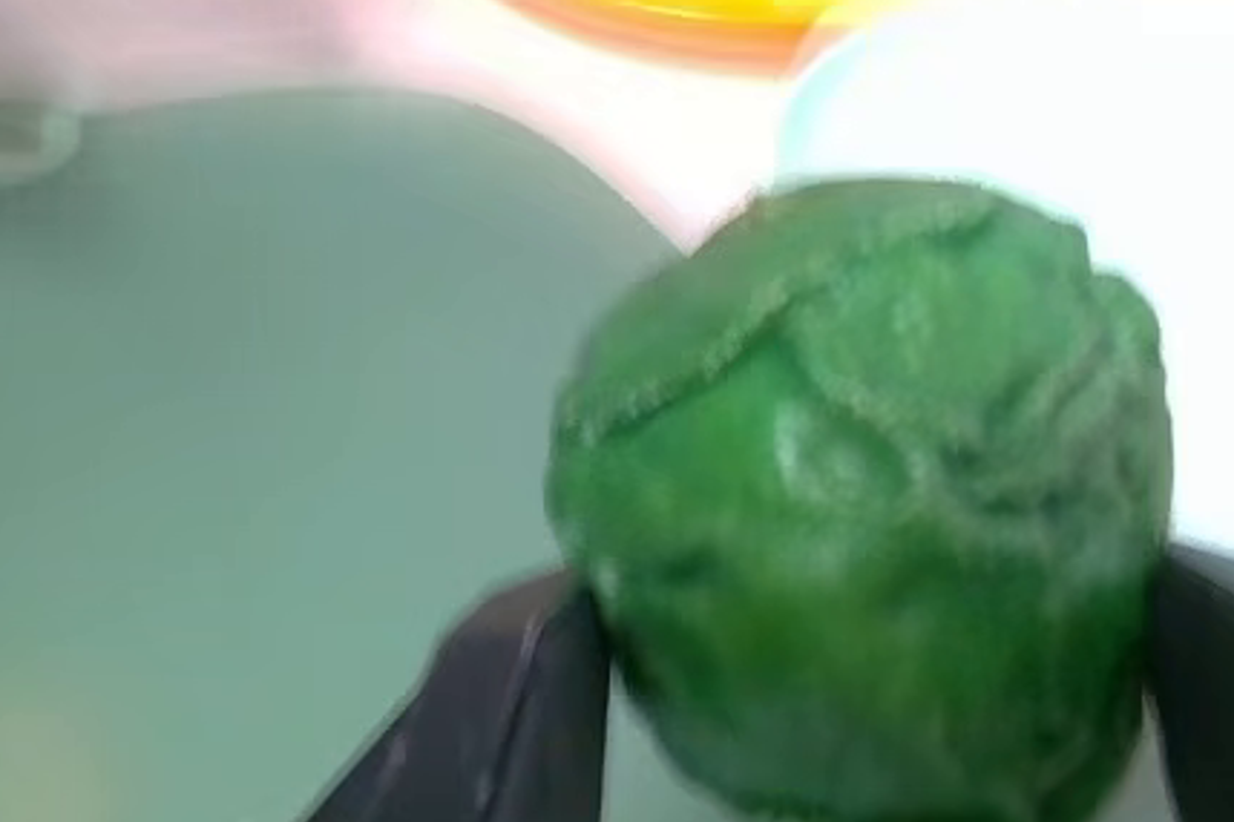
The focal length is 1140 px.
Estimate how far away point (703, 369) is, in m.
0.081
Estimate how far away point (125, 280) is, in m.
0.211
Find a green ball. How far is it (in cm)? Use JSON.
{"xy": [861, 490], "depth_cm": 7.7}
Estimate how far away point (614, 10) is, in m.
0.284
